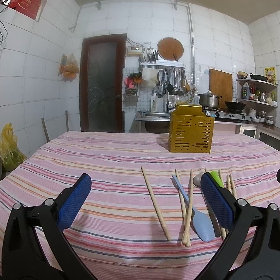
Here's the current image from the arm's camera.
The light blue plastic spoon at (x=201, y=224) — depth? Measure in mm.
About 158 millimeters
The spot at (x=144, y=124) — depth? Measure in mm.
About 1314 millimeters
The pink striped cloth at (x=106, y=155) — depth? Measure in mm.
About 412 millimeters
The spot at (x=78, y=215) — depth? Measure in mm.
About 176 millimeters
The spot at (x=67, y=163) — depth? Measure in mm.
About 341 millimeters
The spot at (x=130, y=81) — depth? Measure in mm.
About 1594 millimeters
